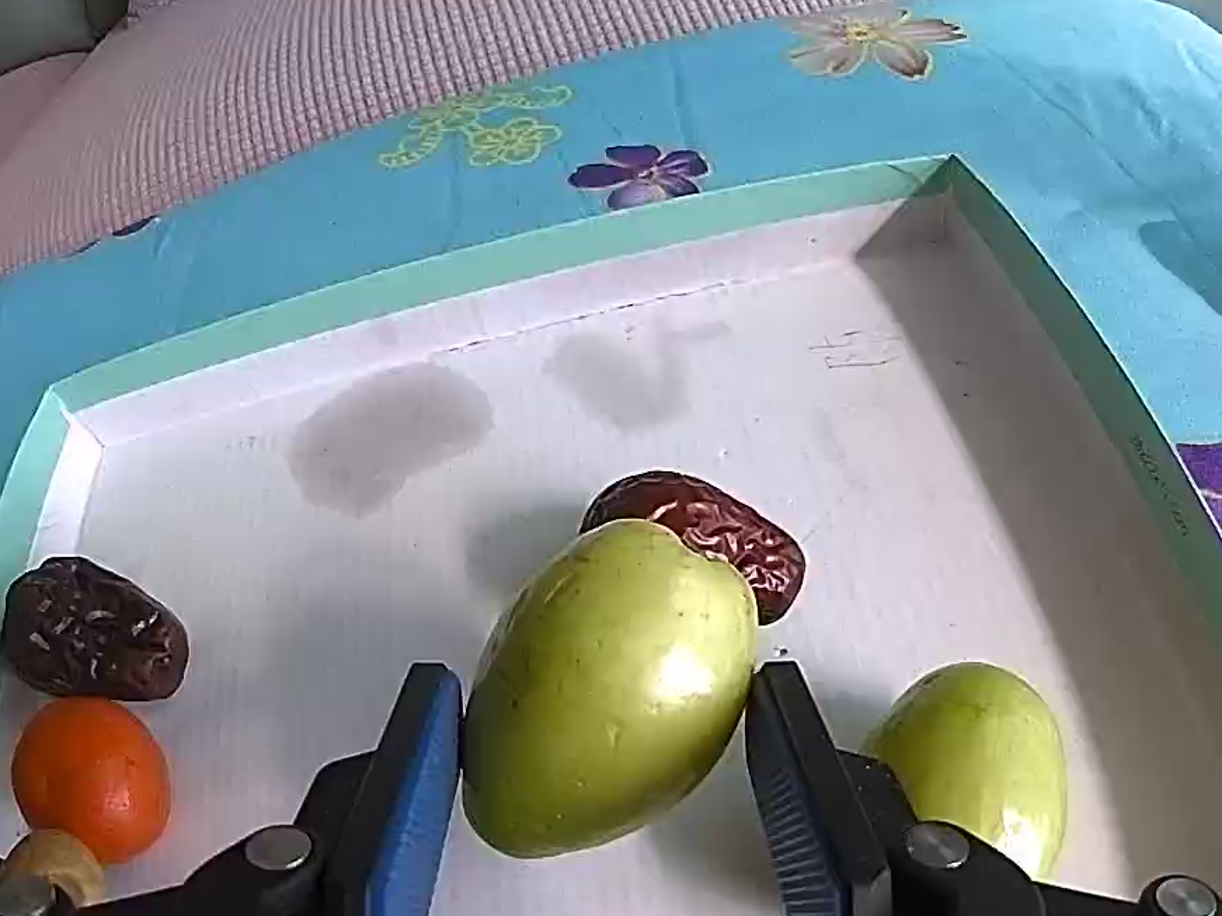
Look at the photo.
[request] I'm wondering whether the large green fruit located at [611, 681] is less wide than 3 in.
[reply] Yes
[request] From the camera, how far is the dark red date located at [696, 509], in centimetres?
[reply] 16.6
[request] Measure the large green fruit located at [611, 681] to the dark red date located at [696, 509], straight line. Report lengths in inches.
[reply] 2.5
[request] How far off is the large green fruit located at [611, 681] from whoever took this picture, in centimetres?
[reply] 10.8
